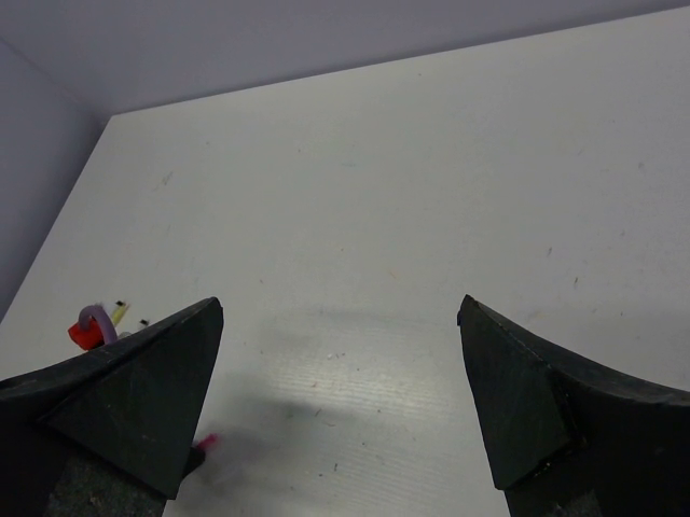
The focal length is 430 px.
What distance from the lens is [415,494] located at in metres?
0.347

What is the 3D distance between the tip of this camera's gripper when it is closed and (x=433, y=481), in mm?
268

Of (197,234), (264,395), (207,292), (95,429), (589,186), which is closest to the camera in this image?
(95,429)

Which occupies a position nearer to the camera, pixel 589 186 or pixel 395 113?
pixel 589 186

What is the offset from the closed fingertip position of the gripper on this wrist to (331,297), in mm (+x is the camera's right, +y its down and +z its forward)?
(-19, 27, 312)

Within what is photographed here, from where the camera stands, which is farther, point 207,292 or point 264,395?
point 207,292

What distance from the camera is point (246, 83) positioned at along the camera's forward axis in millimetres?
701

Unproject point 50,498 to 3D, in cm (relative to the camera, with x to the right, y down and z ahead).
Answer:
(-5.0, 4.0, 7.0)

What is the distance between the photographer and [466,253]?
424 millimetres

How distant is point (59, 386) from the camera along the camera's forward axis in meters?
0.075

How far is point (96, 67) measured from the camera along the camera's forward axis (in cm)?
74.0

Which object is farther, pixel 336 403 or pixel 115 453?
pixel 336 403

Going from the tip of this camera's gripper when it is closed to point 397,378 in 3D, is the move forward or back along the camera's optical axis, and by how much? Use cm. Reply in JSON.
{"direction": "forward", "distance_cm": 24.6}

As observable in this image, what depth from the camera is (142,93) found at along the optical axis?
0.777 meters

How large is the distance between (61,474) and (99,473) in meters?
0.011

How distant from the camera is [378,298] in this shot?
0.439 m

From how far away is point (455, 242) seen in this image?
43.3 centimetres

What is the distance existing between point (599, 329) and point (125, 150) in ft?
2.619

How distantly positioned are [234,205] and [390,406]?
35.3cm

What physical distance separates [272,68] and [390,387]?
0.521 m

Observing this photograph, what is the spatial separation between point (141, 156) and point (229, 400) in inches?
19.60

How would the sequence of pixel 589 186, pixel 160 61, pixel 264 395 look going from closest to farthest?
pixel 589 186, pixel 264 395, pixel 160 61

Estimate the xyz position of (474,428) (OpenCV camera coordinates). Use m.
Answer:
(0.101, 0.144, 0.352)

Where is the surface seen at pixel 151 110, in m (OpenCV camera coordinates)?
(-0.385, -0.278, 0.799)

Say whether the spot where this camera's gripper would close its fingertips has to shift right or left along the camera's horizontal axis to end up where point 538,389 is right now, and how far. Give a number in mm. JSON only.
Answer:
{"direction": "right", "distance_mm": 43}

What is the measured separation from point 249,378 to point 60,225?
1.757ft

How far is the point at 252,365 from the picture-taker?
0.463 m
